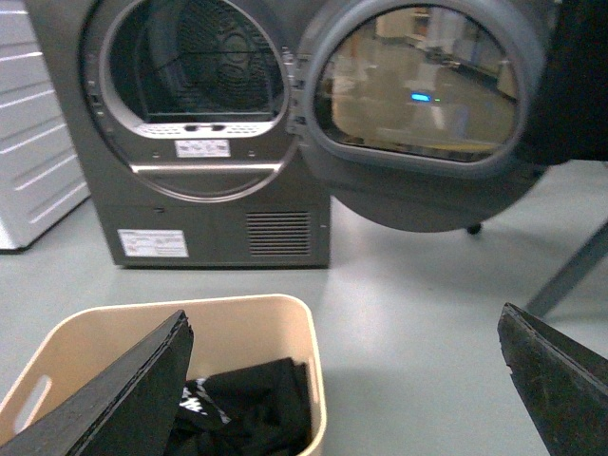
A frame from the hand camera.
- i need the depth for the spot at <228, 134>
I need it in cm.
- 84.3 cm
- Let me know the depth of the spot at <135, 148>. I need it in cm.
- 86.9 cm
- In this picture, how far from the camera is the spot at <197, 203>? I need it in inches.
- 36.2 in
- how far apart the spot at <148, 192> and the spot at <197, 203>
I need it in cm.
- 11.9 cm
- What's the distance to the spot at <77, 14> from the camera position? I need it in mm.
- 724 mm
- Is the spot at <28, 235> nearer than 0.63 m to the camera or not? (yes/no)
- no
